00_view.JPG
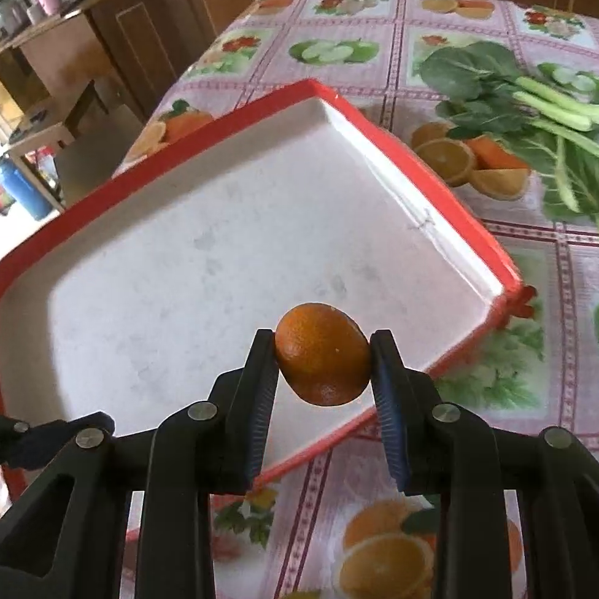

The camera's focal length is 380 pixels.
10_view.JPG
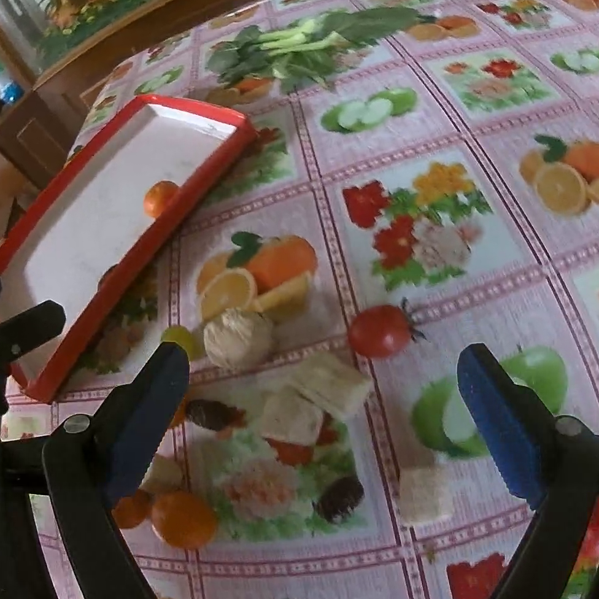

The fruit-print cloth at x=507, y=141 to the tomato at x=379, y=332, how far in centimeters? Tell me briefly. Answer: About 17.9 cm.
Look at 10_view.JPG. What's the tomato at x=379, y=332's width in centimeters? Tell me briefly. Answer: Something like 3.3 cm.
